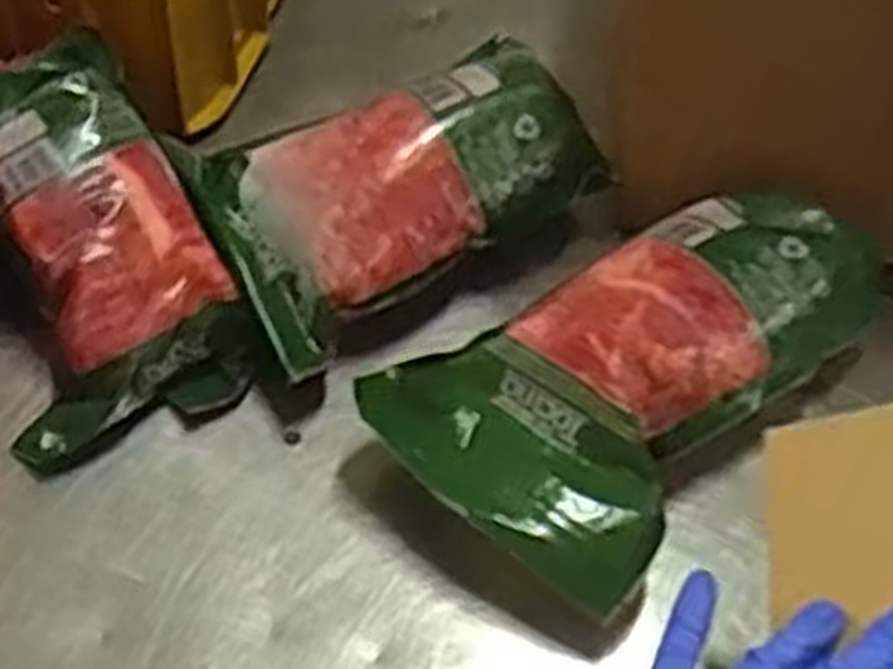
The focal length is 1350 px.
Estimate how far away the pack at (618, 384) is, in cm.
67.0
